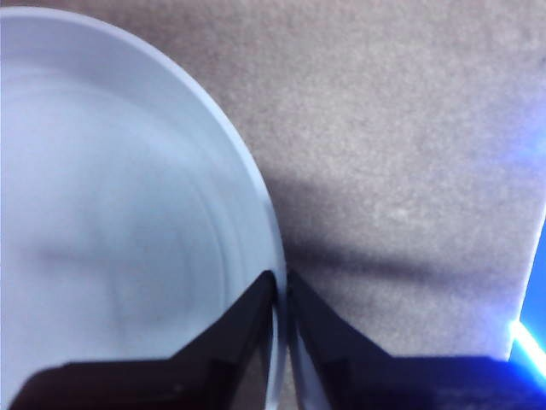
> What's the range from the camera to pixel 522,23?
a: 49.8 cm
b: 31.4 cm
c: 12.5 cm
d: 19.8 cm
c
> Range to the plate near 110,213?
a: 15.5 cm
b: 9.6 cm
a
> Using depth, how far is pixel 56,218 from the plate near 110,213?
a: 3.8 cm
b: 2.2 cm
b
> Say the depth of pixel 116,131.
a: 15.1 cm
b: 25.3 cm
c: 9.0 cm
a
